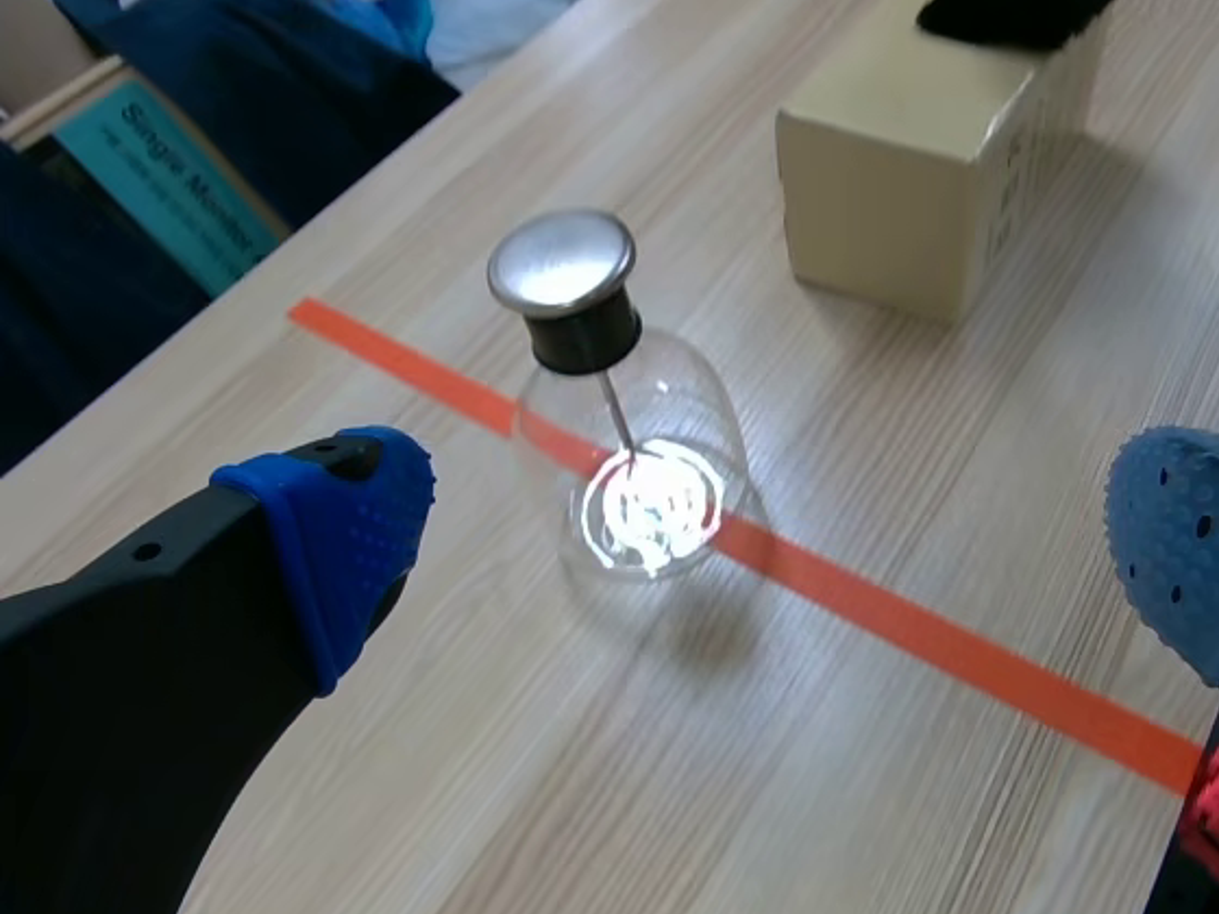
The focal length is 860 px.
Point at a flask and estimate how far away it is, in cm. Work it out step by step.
Location: (625, 431)
Opposite edges: (513, 430), (704, 360)
Size in the image = √((704 − 513)² + (430 − 360)²) = 203 px
Actual size ≈ 8.0 cm
Distance from the camera = focal length × actual size ÷ size in the image = 860 × 8.0 ÷ 203 = 33.9 cm
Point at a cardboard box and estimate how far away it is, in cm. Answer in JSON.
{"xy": [921, 140], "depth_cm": 35.9}
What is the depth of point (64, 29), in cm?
54.6
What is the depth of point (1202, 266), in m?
0.422
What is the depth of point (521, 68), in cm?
66.1
